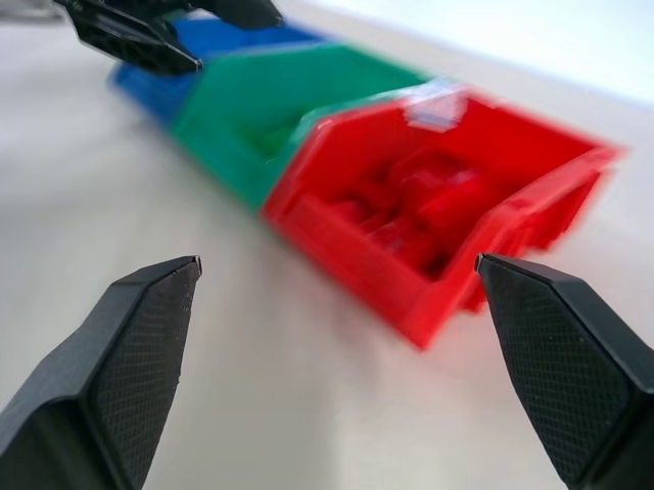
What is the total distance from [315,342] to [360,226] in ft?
0.25

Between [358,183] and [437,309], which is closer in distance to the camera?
[437,309]

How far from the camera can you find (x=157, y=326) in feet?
0.25

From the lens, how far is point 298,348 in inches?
7.73

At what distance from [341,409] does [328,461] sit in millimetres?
23

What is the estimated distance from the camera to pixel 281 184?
0.23 meters

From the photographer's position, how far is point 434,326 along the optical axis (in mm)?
175

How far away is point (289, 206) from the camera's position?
22.9 centimetres

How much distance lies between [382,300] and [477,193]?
0.09 metres

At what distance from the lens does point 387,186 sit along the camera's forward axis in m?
0.26

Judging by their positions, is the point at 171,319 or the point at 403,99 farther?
the point at 403,99

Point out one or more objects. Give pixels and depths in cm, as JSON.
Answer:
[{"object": "red bin", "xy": [429, 204], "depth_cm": 21.4}]

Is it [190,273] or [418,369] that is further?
[418,369]

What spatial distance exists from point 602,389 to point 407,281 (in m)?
0.13

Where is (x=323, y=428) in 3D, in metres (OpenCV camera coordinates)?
(0.001, 0.077, 0.167)

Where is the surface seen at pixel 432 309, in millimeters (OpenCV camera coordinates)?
(48, 29, 176)

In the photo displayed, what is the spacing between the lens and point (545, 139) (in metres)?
0.26

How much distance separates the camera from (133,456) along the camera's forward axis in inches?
2.56
